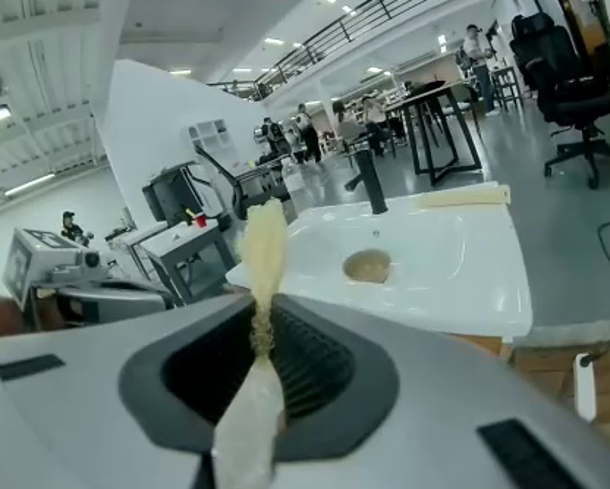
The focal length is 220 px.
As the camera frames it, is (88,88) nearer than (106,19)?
No

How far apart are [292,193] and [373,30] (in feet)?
19.612

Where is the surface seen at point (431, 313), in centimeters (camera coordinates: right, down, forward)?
(17.0, 9.7, 29.2)

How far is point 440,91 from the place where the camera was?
4.539 feet

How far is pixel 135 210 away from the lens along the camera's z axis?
2.457m

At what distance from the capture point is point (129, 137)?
235.7 cm

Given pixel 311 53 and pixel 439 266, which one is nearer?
pixel 439 266

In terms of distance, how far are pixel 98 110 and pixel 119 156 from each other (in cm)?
77.6

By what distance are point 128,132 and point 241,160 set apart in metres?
2.501

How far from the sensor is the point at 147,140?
8.616 ft

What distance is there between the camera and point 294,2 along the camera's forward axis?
3687 millimetres

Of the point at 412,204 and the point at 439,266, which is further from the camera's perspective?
the point at 412,204

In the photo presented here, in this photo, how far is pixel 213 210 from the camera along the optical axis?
9.454 ft

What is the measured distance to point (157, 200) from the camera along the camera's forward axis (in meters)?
2.581

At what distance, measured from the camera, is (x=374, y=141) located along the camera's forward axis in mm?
3629

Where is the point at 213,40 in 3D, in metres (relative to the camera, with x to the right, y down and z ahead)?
(-2.511, -5.808, 4.265)

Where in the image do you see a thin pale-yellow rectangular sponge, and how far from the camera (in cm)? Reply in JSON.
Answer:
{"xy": [264, 240], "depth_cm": 12.7}

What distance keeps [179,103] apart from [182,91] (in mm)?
337
